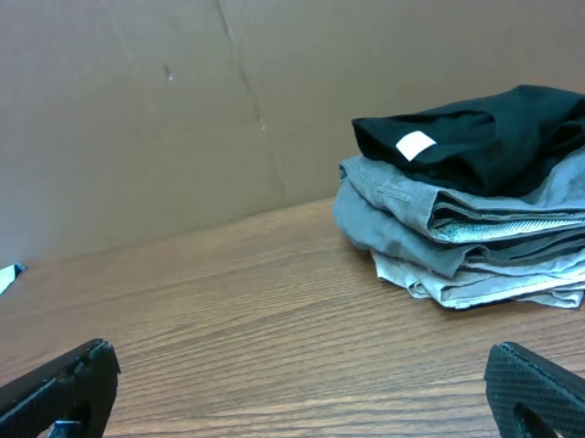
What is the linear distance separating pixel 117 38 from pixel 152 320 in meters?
0.380

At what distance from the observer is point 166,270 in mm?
573

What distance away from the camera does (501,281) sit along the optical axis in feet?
1.038

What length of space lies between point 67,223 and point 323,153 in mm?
458

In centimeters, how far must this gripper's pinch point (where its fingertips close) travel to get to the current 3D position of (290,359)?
26.8

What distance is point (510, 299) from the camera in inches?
12.99

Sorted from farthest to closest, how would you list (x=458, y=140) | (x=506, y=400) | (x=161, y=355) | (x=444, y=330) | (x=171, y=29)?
(x=171, y=29) → (x=161, y=355) → (x=458, y=140) → (x=444, y=330) → (x=506, y=400)

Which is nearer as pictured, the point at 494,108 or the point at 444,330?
the point at 444,330

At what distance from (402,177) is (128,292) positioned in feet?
1.304

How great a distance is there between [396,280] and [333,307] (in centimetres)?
6.8

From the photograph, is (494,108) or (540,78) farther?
(540,78)

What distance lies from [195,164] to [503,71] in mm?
470

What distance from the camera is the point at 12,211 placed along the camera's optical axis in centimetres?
68.3

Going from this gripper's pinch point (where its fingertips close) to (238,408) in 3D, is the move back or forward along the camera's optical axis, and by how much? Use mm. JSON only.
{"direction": "forward", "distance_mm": 224}

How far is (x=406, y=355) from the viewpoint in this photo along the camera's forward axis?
1.031 feet

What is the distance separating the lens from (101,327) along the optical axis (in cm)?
49.0

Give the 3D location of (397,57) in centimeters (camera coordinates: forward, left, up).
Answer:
(53.7, -14.5, 22.2)

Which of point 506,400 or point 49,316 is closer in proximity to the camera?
point 506,400

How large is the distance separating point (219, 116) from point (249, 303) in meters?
0.292

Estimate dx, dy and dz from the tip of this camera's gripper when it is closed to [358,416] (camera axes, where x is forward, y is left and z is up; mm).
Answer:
(185, -45, -106)

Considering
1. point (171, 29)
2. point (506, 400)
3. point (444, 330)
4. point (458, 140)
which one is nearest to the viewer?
point (506, 400)

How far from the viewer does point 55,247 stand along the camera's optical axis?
0.717m

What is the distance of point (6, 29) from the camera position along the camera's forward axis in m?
0.537

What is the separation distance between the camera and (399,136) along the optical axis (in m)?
0.430

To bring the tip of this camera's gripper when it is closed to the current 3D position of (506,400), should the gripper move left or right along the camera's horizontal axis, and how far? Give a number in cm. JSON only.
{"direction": "right", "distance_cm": 4.5}

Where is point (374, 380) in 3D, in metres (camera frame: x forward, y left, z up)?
(0.303, -0.064, -0.125)

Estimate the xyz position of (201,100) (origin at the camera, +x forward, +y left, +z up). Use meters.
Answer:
(0.577, 0.132, 0.173)
